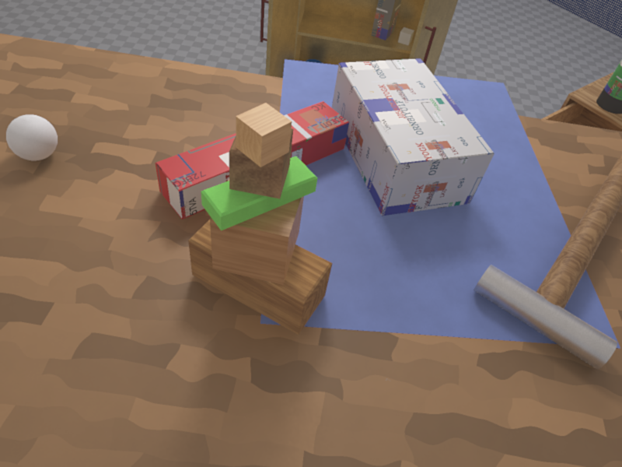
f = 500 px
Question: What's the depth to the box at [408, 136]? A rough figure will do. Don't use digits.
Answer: forty-seven centimetres

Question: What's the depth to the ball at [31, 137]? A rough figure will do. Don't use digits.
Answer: forty-six centimetres

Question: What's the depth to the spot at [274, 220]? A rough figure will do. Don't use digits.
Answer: thirty-three centimetres

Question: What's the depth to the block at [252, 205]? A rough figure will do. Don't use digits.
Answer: thirty-two centimetres

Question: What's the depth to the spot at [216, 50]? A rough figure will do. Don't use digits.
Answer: two hundred twenty-three centimetres

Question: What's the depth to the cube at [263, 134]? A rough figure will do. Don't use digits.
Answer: twenty-eight centimetres

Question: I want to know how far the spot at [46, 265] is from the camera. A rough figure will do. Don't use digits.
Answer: forty-one centimetres

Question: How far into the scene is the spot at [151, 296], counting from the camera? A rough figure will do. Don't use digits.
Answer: forty centimetres

